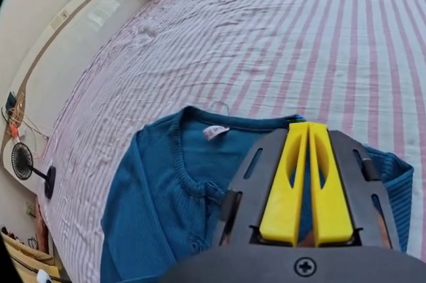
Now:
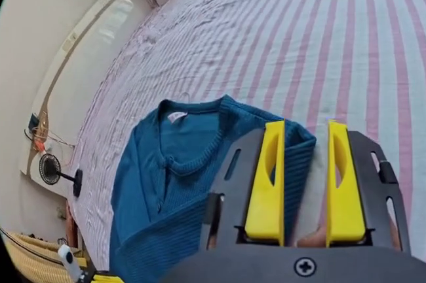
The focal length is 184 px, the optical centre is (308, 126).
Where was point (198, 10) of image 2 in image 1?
[214, 8]
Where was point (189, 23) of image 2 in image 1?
[204, 21]
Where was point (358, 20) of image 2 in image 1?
[416, 59]
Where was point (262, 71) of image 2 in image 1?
[331, 93]
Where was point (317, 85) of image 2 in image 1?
[397, 118]
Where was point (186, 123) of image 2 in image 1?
[230, 141]
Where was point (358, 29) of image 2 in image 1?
[419, 68]
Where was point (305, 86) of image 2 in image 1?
[386, 117]
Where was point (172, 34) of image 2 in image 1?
[181, 30]
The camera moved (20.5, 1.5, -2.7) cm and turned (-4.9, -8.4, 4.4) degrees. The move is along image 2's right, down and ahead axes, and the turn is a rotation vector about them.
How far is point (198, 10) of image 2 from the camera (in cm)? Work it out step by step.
Same point in image 1: (214, 8)
Lens distortion: too large to triangulate
Depth ~ 83.9 cm
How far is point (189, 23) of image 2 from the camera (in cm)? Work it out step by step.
Same point in image 1: (204, 21)
Lens distortion: too large to triangulate
Depth ~ 78.3 cm
